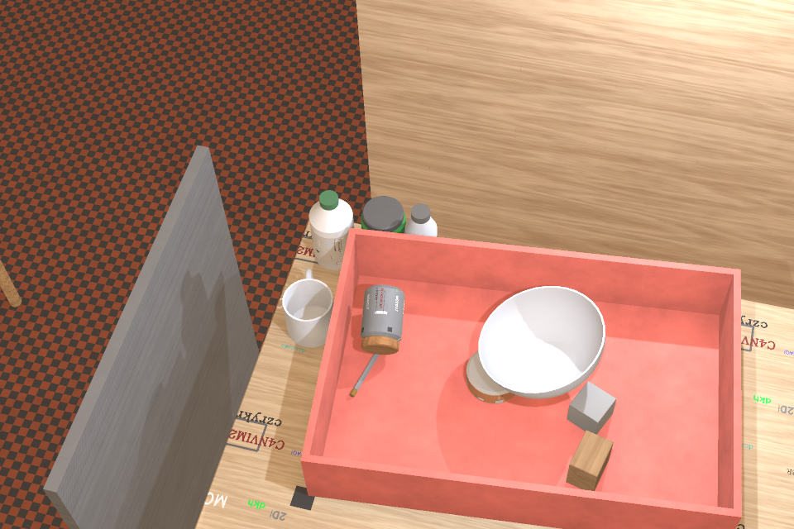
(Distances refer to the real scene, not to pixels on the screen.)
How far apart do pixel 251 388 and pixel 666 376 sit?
0.639 metres

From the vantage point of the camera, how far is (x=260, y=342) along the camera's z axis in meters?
2.883

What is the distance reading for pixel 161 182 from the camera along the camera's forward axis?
3156 mm

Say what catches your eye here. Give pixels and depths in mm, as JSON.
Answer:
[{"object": "mug", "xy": [308, 311], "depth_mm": 1978}, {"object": "pencil", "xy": [364, 375], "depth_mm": 1902}]

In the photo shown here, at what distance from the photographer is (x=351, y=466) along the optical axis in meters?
1.699

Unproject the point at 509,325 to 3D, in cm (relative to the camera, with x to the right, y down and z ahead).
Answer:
(17.2, 9.3, 188.6)

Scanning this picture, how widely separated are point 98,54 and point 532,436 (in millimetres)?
2054

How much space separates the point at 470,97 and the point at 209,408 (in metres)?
0.761

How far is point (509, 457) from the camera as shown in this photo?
182.6cm

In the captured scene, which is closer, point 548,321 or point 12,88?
point 548,321

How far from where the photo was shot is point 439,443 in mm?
1842

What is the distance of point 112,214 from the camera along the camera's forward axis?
310.4 cm

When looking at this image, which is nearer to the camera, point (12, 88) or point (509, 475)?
point (509, 475)

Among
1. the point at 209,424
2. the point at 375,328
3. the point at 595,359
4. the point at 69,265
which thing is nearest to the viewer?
the point at 595,359

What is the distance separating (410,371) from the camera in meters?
1.912

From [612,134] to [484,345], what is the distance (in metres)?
0.608

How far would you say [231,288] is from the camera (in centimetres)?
230.4

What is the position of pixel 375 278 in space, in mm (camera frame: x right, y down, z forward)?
(-34, 24, 2010)
